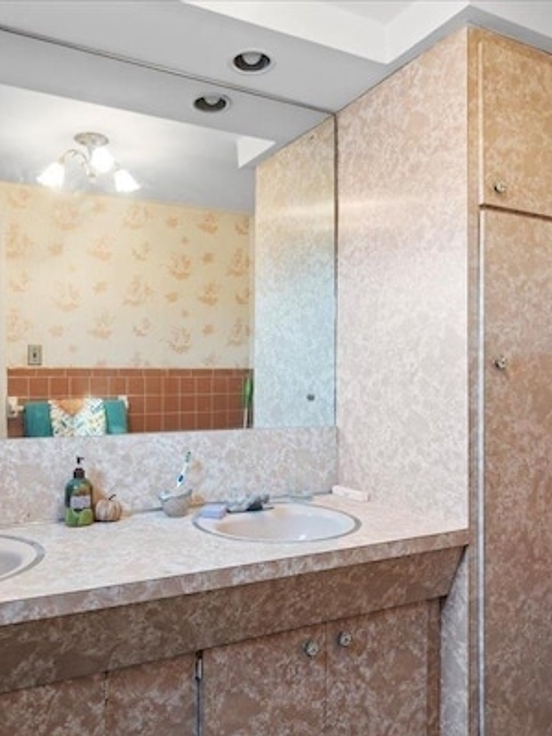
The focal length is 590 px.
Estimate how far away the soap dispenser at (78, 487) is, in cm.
159.0
